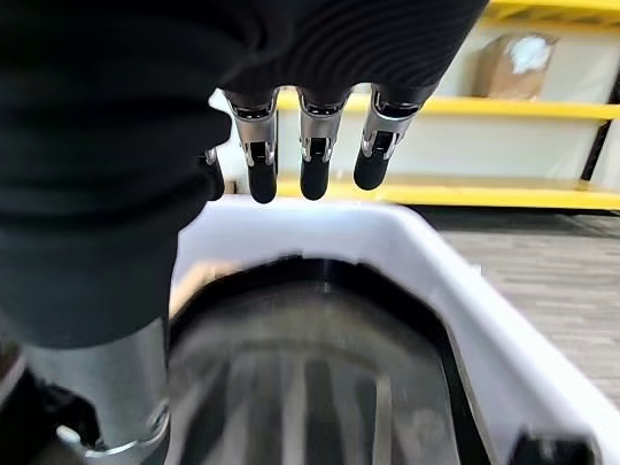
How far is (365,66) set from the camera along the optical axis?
0.09 metres

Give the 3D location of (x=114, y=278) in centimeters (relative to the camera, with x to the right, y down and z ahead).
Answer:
(-3.2, 0.8, 5.9)

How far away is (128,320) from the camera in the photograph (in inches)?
2.55

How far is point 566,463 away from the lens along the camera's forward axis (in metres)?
0.08

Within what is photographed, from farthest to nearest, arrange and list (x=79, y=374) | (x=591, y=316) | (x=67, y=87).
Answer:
(x=591, y=316) → (x=79, y=374) → (x=67, y=87)

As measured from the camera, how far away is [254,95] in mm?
111

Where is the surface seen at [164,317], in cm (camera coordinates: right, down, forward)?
(-3.0, 1.8, 7.3)

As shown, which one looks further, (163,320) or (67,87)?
(163,320)

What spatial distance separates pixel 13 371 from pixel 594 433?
0.678 ft

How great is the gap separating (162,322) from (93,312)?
0.01m

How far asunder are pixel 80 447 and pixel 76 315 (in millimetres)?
36

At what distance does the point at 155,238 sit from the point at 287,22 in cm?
4.3

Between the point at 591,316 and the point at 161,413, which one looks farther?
the point at 591,316

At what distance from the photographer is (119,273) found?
0.193 ft

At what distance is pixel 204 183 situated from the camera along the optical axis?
0.07m

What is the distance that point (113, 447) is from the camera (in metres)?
0.07

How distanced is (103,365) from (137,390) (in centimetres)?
1.1

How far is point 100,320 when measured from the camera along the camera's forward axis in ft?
0.20

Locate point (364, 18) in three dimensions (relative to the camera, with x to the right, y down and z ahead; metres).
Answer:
(0.010, -0.040, 0.072)

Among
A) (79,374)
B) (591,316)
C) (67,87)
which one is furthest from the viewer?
(591,316)

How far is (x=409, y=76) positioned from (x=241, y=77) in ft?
0.13

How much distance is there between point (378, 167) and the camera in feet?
0.60

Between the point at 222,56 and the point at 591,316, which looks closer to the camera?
the point at 222,56
